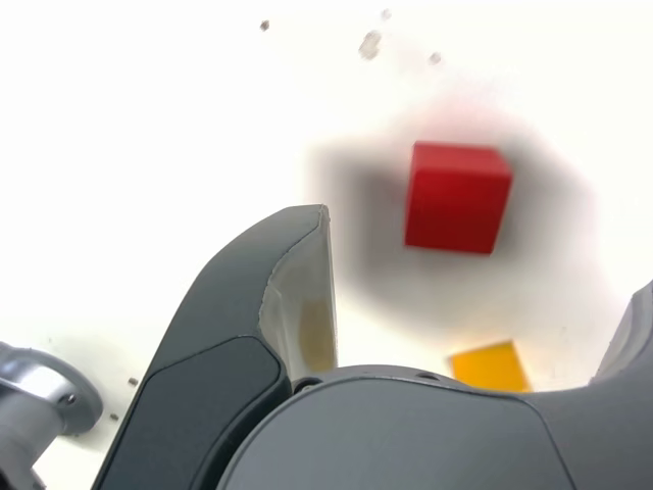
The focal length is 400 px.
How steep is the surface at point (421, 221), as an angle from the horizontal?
About 1°

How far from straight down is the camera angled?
About 32°

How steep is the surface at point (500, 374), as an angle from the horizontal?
About 58°

